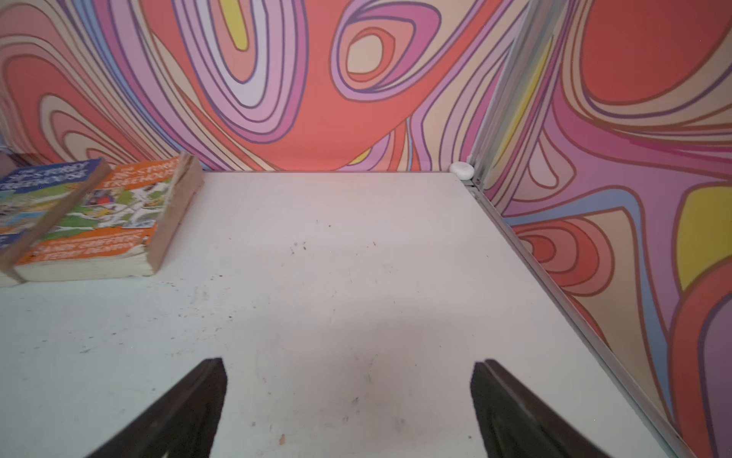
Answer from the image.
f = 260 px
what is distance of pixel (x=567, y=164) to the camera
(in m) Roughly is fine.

0.35 m

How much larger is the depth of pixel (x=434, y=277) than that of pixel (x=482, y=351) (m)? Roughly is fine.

0.06 m

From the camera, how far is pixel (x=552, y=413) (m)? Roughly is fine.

0.06 m

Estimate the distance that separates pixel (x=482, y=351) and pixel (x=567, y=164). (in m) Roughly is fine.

0.27 m

